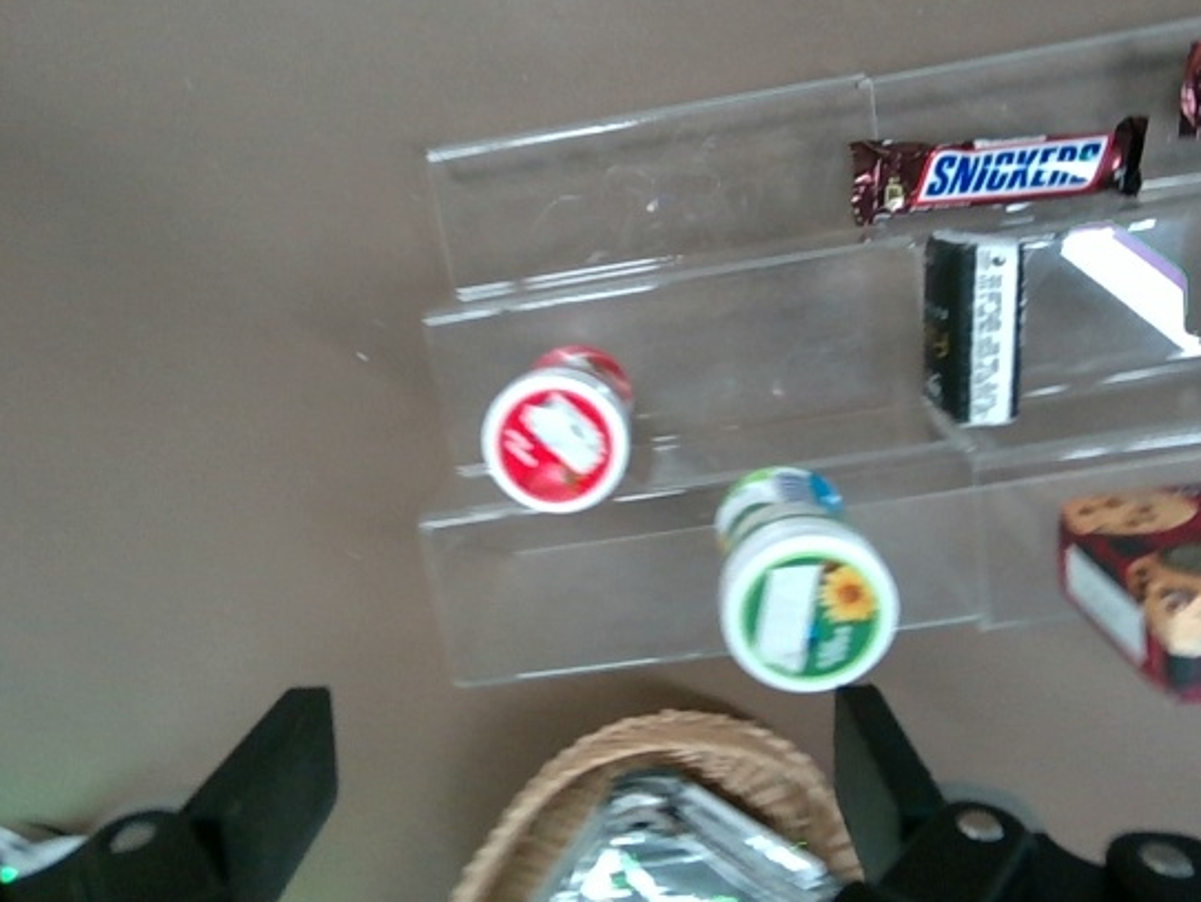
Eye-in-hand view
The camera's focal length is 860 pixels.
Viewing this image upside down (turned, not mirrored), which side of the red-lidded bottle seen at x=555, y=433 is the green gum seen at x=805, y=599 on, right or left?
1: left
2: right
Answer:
1: left
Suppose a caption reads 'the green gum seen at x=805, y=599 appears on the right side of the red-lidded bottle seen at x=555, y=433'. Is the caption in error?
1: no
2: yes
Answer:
1: no
